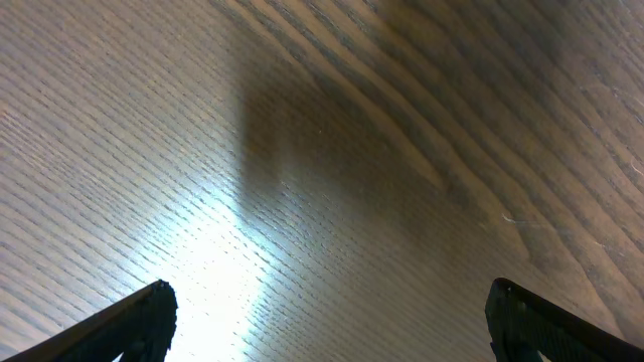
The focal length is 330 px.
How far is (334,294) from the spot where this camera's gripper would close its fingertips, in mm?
76

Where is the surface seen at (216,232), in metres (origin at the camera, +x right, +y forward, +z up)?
(-0.052, 0.158, -0.025)

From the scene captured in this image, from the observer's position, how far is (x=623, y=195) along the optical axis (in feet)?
0.553

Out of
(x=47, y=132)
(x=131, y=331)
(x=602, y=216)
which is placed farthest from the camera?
(x=602, y=216)

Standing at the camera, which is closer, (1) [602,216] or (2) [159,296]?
(2) [159,296]

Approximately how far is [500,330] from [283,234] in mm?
102

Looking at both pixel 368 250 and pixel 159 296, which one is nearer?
pixel 159 296

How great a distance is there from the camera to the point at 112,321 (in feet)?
0.237

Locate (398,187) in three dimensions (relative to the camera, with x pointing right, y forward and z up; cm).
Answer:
(3.7, 16.0, -0.3)

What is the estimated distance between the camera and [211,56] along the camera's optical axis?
0.473ft

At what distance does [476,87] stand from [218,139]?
0.123 meters

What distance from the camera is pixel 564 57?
0.506 feet

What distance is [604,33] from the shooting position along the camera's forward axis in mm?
153

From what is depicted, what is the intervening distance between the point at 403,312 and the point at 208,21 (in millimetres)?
169

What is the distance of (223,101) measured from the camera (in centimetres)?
14.8

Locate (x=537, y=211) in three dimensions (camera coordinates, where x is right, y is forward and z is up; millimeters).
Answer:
(110, 167, -15)

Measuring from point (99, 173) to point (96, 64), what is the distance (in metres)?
0.048

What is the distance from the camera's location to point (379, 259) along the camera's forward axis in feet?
0.544

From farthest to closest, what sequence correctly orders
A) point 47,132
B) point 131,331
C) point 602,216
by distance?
point 602,216 → point 47,132 → point 131,331

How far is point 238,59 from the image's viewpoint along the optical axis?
14.5 cm

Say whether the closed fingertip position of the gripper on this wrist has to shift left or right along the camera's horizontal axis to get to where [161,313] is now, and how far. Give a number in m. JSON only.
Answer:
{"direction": "left", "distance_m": 0.045}

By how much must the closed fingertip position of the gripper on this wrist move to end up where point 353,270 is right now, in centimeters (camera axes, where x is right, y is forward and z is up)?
(1.6, 7.1, -1.2)

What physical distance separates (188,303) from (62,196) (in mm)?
77

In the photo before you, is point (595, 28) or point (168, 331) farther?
point (595, 28)

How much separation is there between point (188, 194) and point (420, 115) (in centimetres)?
11.6

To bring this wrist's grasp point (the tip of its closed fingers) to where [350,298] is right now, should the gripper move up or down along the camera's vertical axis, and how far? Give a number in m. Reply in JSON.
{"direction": "down", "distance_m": 0.026}

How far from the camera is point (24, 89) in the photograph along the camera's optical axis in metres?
0.141
